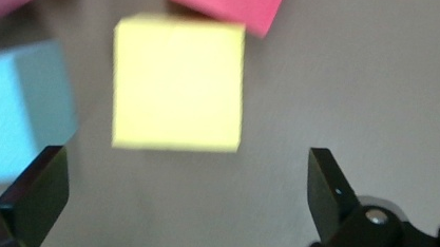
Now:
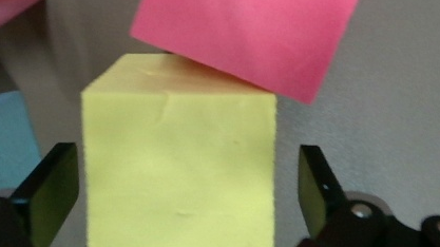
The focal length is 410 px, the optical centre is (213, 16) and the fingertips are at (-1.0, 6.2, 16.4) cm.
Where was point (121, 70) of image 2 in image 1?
[141, 14]
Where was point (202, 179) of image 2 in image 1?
[194, 84]
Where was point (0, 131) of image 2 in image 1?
[47, 64]
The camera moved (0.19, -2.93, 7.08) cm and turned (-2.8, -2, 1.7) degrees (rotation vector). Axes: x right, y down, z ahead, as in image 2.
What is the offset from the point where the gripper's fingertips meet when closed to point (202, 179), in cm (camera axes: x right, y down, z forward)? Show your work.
In image 1: (194, 84)
Lens distortion: small
Corrected for the turn = (194, 84) rotated by (2.8, 2, -1.7) degrees = (210, 64)
Disparity in y = 64 - 179 = -115 px
Pixels from centre = 64 - 16 = 48 px
Depth = (focal length * move down - pixels from centre * move ahead) / disparity = (410 * (-2.93) - 48 * 7.08) / (-115) = (-1201.3 - 339.84) / (-115) = -1541.14 / (-115) = 13.4 cm
Right of the camera = (x - centre x) * depth / focal length = (202 - 213) * 13.4 / 410 = -0.4 cm
Down from the camera = (y - centre y) * depth / focal length = (179 - 16) * 13.4 / 410 = 5.3 cm
From the fingertips = (right, down, depth) - fingertips = (-0.4, 5.3, 13.4) - (-1.0, 6.2, 16.4) = (0.6, -0.9, -3.0) cm
If I closed now, would that point be between the fingertips? maybe
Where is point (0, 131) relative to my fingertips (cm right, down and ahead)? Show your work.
In image 1: (47, 64)
Lens distortion: small
Corrected for the turn = (47, 64) rotated by (2.8, 2, -1.7) degrees = (65, 48)
Disparity in y = 48 - 131 = -83 px
Pixels from centre = 48 - 16 = 32 px
Depth = (focal length * move down - pixels from centre * move ahead) / disparity = (410 * (-2.93) - 32 * 7.08) / (-83) = (-1201.3 - 226.56) / (-83) = -1427.86 / (-83) = 17.2 cm
Right of the camera = (x - centre x) * depth / focal length = (0 - 213) * 17.2 / 410 = -8.9 cm
Down from the camera = (y - centre y) * depth / focal length = (131 - 16) * 17.2 / 410 = 4.8 cm
From the fingertips = (right, down, depth) - fingertips = (-8.9, 4.8, 17.2) - (-1.0, 6.2, 16.4) = (-7.9, -1.4, 0.8) cm
If I closed now, would that point be between the fingertips? no
